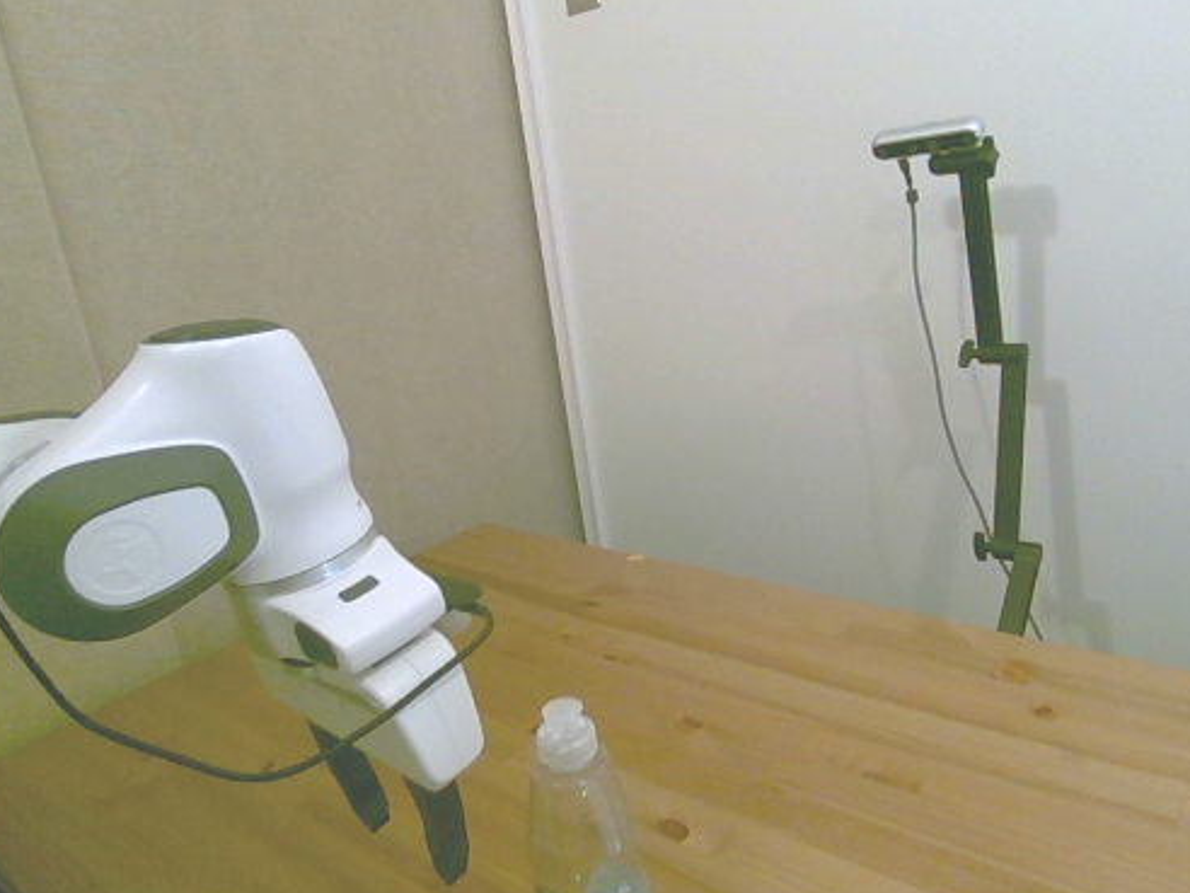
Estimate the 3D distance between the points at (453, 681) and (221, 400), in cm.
18.4
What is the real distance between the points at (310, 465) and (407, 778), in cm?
18.7
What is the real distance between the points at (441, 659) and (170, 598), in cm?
13.4
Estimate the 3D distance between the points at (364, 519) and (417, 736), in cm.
12.1
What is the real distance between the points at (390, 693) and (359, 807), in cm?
19.1
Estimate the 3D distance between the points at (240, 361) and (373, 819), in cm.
33.2
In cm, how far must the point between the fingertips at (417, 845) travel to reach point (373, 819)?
4.1
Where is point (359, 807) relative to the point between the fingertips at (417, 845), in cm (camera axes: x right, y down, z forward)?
-4.1, -1.9, 1.4
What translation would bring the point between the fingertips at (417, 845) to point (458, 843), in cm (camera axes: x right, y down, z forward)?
3.3, -2.0, -4.1
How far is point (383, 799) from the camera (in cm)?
62.9
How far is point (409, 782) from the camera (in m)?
0.533
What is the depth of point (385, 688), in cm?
47.4
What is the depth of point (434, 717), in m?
0.487
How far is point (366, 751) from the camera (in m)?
0.617
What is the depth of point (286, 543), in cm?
49.0
